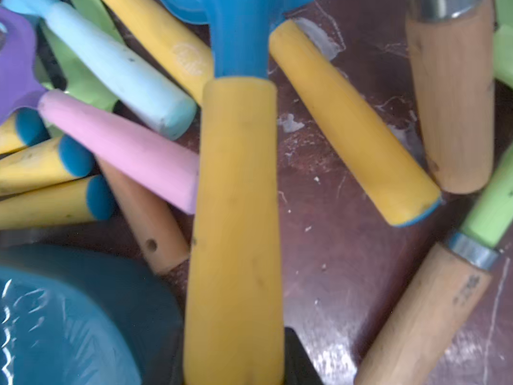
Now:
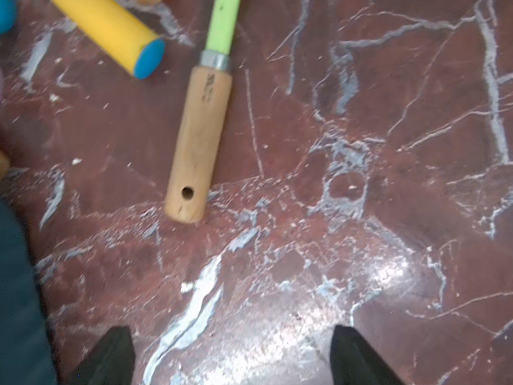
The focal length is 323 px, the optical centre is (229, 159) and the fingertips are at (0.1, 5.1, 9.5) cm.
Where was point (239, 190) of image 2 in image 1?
out of view
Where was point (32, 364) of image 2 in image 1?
out of view
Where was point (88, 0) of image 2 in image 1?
[366, 132]
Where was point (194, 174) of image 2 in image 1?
[414, 379]
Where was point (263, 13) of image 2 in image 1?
out of view
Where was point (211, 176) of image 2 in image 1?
[426, 377]
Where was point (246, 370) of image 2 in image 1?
out of view
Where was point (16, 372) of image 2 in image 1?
out of view
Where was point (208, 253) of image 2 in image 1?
out of view
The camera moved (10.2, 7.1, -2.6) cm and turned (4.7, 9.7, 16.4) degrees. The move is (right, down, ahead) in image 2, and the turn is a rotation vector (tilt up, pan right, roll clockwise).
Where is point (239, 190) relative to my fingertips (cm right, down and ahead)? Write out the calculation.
In image 1: out of view, so can't triangulate
Depth: about 19.6 cm
Right of the camera = (x - centre x) * depth / focal length = (239 - 229) * 19.6 / 323 = 0.6 cm
Down from the camera = (y - centre y) * depth / focal length = (190 - 159) * 19.6 / 323 = 1.9 cm
Offset = (right, down, depth) - fingertips = (0.6, 1.9, 19.6) - (0.1, 5.1, 9.5) = (0.5, -3.2, 10.1) cm
Between the fingers? no
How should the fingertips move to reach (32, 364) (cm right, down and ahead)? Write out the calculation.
In image 1: out of view, so can't triangulate
Depth: about 18.1 cm
Right of the camera: about -11.1 cm
Down from the camera: about 10.8 cm
Offset = (right, down, depth) - fingertips = (-11.1, 10.8, 18.1) - (0.1, 5.1, 9.5) = (-11.2, 5.7, 8.6) cm
Between the fingers? no
